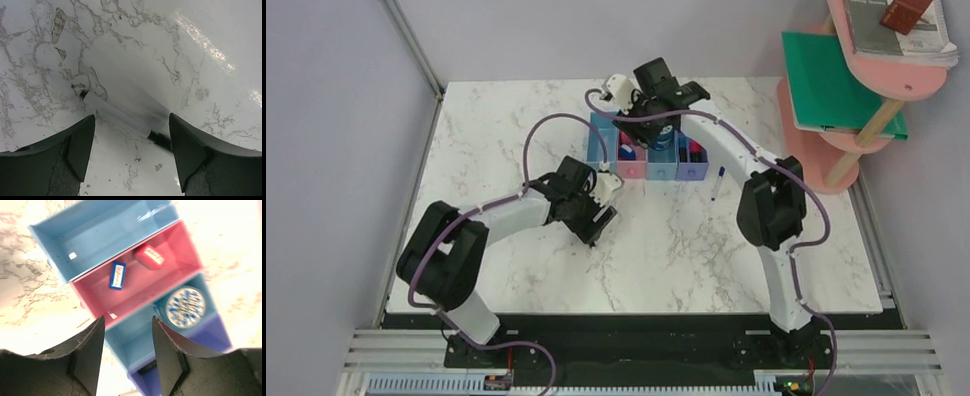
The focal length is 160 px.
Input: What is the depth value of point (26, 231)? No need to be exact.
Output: 24 cm
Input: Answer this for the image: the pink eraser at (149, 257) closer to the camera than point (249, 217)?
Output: Yes
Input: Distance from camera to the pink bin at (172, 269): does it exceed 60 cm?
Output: No
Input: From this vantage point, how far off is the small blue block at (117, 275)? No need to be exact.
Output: 22 cm
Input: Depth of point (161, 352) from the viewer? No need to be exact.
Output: 10 cm
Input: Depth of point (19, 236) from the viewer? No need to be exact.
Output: 24 cm
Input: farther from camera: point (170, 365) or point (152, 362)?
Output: Point (152, 362)
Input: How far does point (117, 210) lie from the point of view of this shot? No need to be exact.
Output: 25 cm
